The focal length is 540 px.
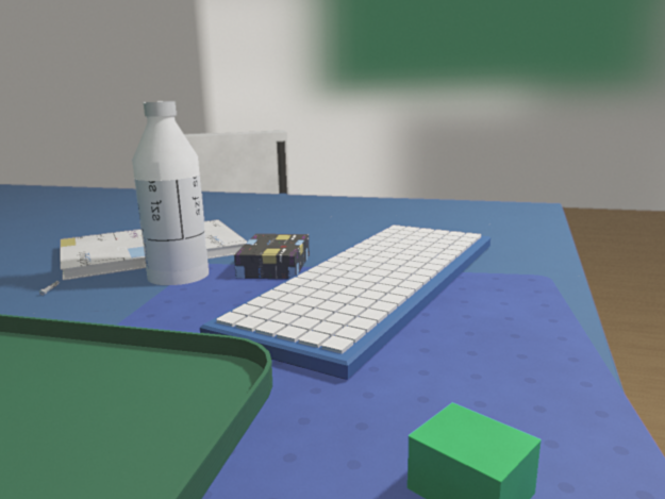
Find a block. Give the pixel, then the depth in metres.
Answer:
(474, 467), 0.227 metres

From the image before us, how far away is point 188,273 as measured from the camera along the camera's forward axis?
0.55 metres

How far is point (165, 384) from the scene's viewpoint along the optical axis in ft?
1.14

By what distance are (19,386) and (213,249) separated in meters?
0.31

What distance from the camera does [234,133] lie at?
1.60m

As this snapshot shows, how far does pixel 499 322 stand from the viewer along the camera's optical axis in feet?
1.45

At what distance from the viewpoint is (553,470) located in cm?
26.9

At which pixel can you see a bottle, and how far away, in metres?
(169,200), 0.521 metres

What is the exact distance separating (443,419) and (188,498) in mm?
124

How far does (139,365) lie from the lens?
374mm

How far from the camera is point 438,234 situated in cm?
64.9

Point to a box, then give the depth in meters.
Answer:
(271, 256), 0.549 meters

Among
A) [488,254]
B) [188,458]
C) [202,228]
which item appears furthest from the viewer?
[488,254]

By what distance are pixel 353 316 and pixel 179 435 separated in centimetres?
16.6

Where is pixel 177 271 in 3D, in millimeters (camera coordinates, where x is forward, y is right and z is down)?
(541, -157, 23)

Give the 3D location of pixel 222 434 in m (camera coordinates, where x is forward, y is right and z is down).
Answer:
(0.272, -0.056, 0.094)

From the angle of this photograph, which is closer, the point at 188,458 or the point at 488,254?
the point at 188,458

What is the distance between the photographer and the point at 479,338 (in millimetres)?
413

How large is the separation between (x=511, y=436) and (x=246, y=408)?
141 mm

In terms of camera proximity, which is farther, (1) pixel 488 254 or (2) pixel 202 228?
(1) pixel 488 254

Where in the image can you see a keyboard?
(352,299)
